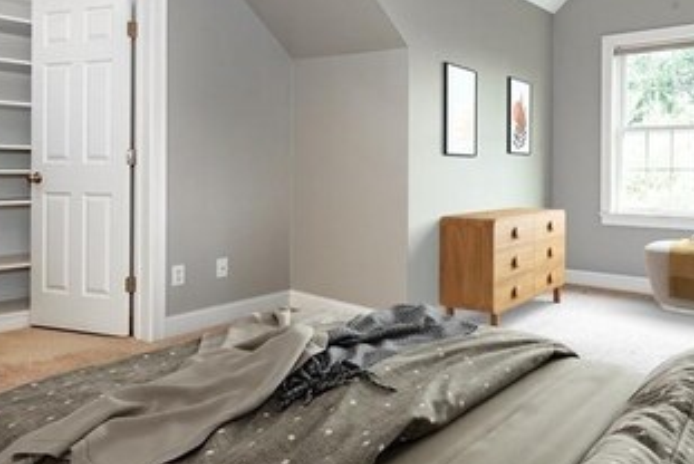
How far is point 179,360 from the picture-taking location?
170cm

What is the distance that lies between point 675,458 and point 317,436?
0.61 meters

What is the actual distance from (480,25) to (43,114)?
315cm

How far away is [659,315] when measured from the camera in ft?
14.1

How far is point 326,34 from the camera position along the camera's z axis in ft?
13.9

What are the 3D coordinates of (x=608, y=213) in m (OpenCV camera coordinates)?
(2.37, -0.17, 5.31)

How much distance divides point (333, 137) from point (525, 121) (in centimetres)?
186

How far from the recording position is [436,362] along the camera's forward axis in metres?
1.58

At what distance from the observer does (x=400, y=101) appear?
13.5 feet

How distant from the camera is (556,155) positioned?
5642 mm

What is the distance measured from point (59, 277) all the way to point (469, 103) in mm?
3054

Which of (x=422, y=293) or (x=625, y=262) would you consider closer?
(x=422, y=293)

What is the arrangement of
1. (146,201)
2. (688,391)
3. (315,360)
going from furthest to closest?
(146,201) > (315,360) > (688,391)

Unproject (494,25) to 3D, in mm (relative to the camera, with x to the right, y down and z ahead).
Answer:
(1214, -1689, 4825)

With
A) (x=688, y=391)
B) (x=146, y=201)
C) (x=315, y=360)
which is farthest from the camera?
(x=146, y=201)

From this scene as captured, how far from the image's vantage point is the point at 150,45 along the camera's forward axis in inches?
152

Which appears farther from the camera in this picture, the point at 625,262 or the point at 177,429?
the point at 625,262

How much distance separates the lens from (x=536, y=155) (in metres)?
5.48

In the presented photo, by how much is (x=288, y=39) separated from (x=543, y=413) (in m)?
3.72

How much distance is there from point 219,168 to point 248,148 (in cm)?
28

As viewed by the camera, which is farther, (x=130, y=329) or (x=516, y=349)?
(x=130, y=329)

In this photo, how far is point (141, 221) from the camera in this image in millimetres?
3969

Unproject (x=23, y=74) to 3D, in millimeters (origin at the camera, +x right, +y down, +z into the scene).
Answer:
(-2232, -1126, 4638)
